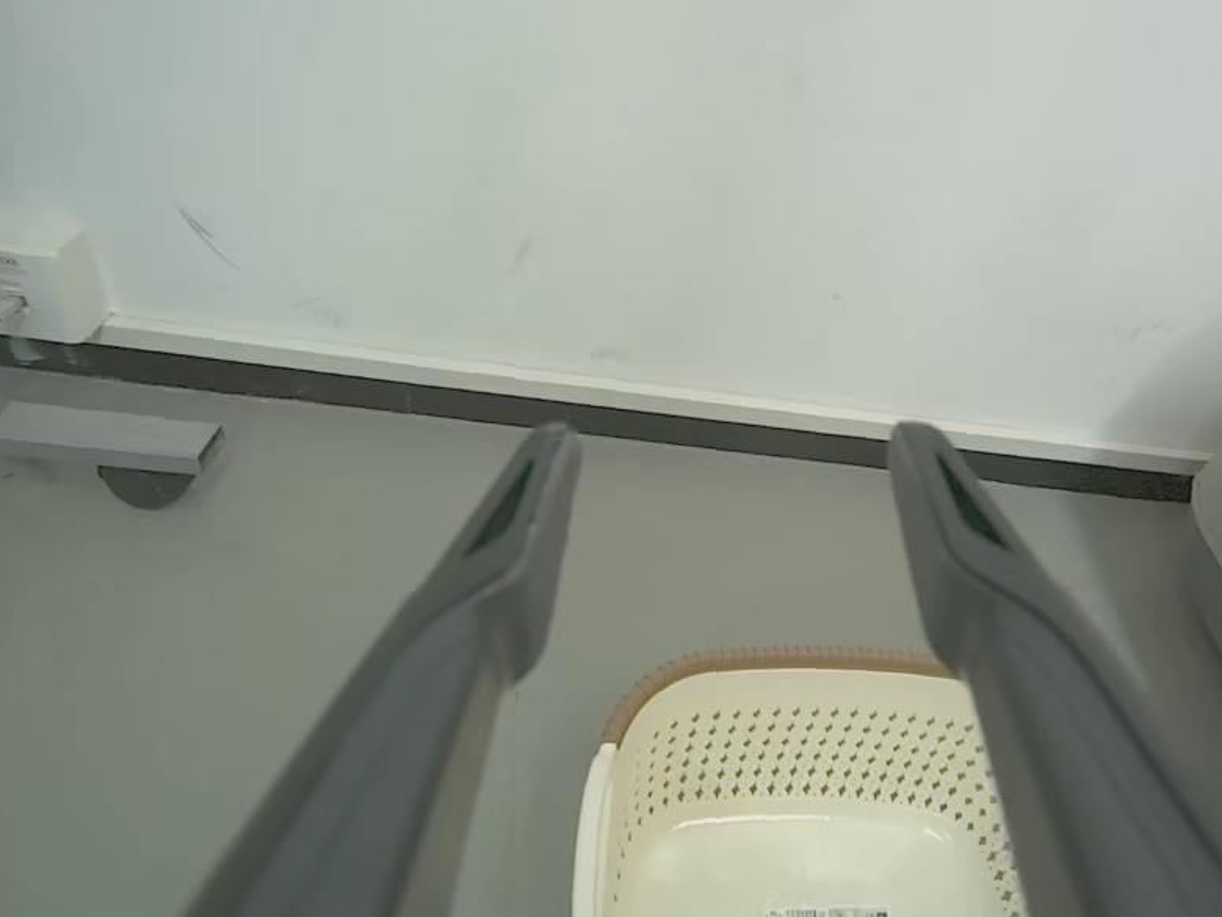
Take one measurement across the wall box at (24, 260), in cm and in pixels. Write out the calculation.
True size ≈ 11.1 cm
Opposite edges: (5, 215), (58, 342)
Size in the image = √((58 − 5)² + (342 − 215)²) = 138 px
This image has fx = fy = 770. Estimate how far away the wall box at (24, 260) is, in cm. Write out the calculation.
Depth = focal length × true size ÷ size in the image = 770 × 11.1 ÷ 138 = 61.9 cm
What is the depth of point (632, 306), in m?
0.687
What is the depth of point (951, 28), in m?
0.544
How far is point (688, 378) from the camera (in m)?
0.738
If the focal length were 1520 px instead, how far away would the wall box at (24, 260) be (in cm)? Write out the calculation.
Depth = focal length × true size ÷ size in the image = 1520 × 11.1 ÷ 138 = 122.3 cm
